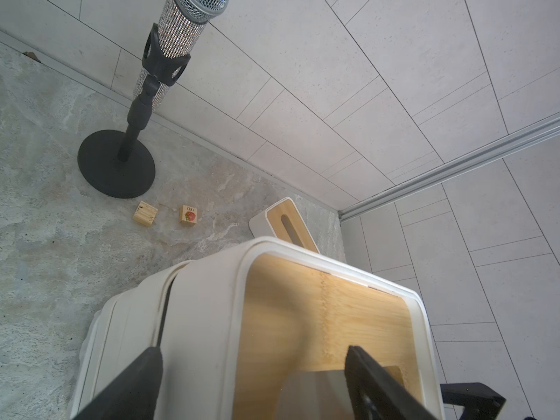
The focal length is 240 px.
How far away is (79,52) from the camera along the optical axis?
1.223 feet

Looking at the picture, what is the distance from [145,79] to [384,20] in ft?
1.21

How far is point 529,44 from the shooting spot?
455 millimetres

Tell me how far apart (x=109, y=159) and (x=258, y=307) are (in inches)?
15.37

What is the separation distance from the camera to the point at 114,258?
1.048ft

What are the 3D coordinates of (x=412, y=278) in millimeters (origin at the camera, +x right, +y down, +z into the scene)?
(381, 190, 721)

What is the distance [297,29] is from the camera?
1.287ft

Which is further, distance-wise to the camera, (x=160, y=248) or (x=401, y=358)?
(x=160, y=248)

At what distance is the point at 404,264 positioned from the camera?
2.451 ft

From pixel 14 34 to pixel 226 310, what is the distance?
0.54 metres

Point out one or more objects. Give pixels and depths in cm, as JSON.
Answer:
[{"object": "black stand", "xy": [117, 163], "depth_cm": 35.8}, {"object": "microphone", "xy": [180, 21], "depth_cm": 22.0}]

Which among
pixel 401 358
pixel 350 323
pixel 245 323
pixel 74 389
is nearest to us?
pixel 245 323

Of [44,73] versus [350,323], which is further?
[44,73]

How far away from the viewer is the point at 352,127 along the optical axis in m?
0.58

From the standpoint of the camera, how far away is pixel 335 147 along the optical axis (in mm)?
628

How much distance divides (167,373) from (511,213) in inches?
31.26

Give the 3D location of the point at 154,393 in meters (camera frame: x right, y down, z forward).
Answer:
(-0.045, 0.062, 0.077)

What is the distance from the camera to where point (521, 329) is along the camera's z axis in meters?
0.55
